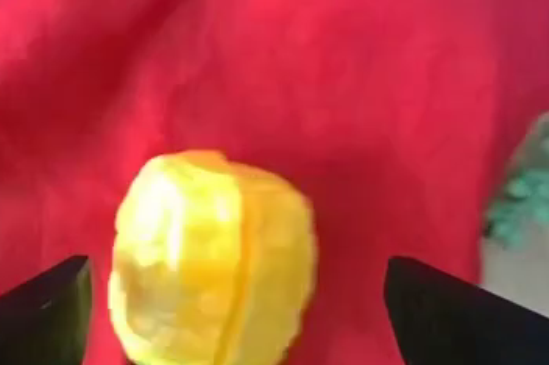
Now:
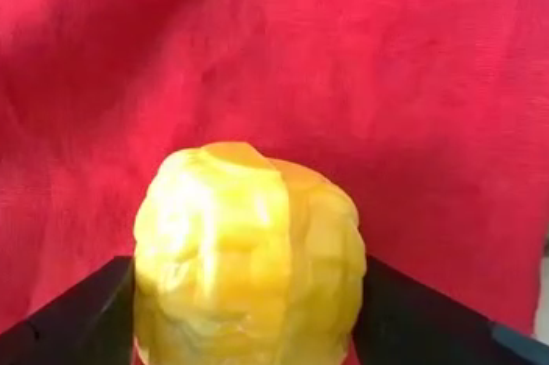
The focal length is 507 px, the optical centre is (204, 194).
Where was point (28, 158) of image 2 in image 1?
[22, 179]
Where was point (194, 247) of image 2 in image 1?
[162, 239]
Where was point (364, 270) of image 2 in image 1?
[314, 257]
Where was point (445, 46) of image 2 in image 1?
[378, 58]
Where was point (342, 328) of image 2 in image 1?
[294, 307]
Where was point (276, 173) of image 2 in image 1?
[227, 178]
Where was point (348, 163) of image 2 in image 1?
[302, 165]
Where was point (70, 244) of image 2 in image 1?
[64, 252]
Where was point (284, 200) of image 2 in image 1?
[233, 199]
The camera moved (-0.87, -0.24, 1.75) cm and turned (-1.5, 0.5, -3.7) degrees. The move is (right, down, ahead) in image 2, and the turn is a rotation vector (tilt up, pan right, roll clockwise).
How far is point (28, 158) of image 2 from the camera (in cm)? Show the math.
In image 1: (22, 179)
Lens distortion: small
With the camera's turn undone = (22, 179) rotated by (1.5, -0.5, 3.7) degrees = (19, 154)
Parallax in x = 19 - 28 = -9 px, too small to triangulate
Estimated depth: about 11.9 cm
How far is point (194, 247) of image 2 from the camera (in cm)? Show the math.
In image 1: (162, 239)
Lens distortion: small
With the camera's turn undone = (162, 239) rotated by (1.5, -0.5, 3.7) degrees = (155, 223)
Parallax in x = 155 - 194 = -39 px
Pixels from centre = 155 - 204 = -49 px
Depth = (focal length * move right - pixels from centre * move ahead) / parallax = (507 * (-0.87) - (-49) * 1.75) / (-39) = (-441.09 - (-85.75)) / (-39) = -355.34 / (-39) = 9.1 cm
